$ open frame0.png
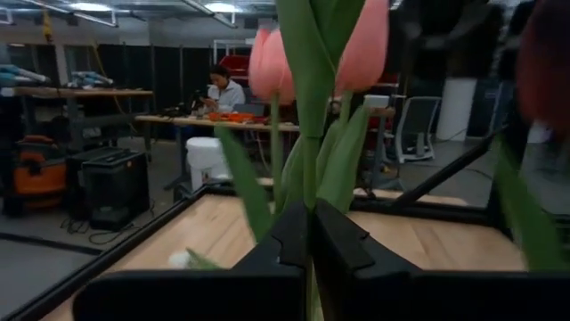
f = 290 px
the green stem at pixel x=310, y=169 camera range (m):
0.1
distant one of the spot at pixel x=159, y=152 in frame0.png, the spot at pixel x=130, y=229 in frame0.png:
spot at pixel x=159, y=152 in frame0.png
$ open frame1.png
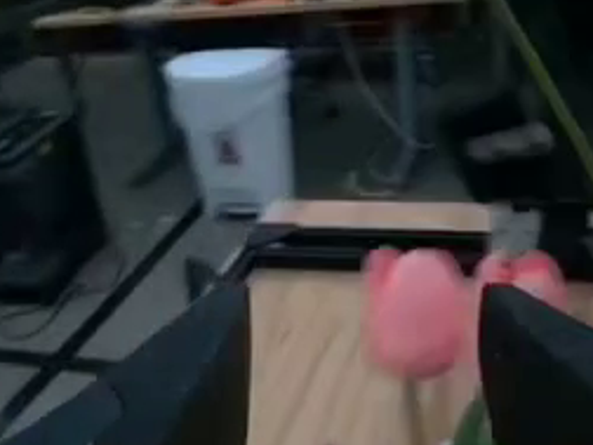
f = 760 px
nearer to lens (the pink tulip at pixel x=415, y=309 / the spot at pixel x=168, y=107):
pink tulip at pixel x=415, y=309
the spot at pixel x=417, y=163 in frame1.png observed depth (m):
3.2
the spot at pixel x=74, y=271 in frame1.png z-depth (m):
2.8
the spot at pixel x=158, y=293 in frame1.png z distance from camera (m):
2.6
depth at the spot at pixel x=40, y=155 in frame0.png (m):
2.4
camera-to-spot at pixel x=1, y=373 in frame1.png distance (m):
2.3
